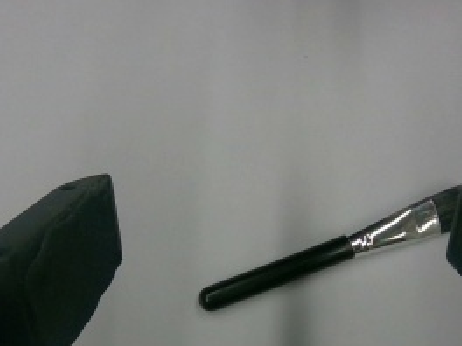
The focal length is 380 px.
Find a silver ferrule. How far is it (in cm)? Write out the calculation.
Position in the image: (412, 224)
Edge pixels: (352, 244), (435, 216)
Apparent span = sqrt((435 - 352)^2 + (244 - 216)^2) = 88 px
True span: about 4.3 cm
Depth = focal length * true span / apparent span = 380 * 4.3 / 88 = 18.6 cm
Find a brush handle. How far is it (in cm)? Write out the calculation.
Position in the image: (331, 252)
Edge pixels: (200, 302), (350, 245)
Apparent span = sqrt((350 - 200)^2 + (302 - 245)^2) = 160 px
True span: about 7.5 cm
Depth = focal length * true span / apparent span = 380 * 7.5 / 160 = 17.8 cm
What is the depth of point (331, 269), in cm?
18.4
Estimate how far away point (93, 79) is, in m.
0.22
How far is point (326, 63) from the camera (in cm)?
21.8
